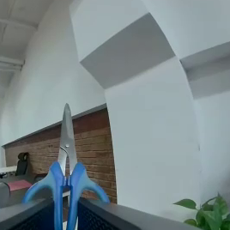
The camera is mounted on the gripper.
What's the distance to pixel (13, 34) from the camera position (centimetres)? 165.3 centimetres
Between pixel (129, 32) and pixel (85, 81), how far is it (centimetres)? 51.7 centimetres
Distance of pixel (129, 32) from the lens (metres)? 0.529 metres
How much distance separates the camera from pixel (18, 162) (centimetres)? 196.1 centimetres
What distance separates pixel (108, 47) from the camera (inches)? 23.3 inches
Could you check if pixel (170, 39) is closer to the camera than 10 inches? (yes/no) no
